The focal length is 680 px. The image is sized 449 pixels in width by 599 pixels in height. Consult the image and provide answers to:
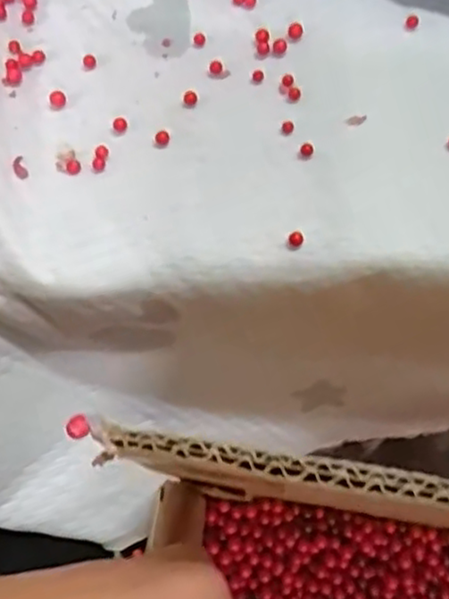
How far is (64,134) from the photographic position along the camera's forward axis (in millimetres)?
360

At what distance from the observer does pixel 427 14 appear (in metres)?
0.373

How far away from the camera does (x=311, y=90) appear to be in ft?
1.171

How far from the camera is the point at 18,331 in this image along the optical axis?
0.370 m

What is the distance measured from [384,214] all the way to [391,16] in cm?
12.7

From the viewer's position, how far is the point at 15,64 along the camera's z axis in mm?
375

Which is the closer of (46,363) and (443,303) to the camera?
(443,303)

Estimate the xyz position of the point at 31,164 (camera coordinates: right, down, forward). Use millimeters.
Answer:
(-100, -70, 354)

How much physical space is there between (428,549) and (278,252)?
0.626ft

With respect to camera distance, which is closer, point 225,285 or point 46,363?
point 225,285

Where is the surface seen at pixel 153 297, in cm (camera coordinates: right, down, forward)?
(-3.5, -0.1, 34.1)

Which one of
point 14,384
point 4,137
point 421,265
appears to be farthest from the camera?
point 14,384

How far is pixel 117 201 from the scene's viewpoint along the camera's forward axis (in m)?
0.345

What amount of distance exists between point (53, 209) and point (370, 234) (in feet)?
0.525

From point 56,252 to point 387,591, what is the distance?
0.253 meters

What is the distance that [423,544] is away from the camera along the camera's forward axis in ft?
1.255

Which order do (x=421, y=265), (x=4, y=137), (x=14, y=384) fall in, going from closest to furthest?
(x=421, y=265)
(x=4, y=137)
(x=14, y=384)

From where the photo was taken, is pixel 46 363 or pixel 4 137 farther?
pixel 46 363

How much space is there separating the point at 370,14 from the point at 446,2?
0.045 m

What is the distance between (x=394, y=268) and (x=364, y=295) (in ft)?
0.074

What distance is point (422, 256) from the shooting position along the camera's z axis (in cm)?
32.4

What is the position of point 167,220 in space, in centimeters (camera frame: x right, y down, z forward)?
(-2.8, -4.0, 33.8)

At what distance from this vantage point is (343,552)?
387mm
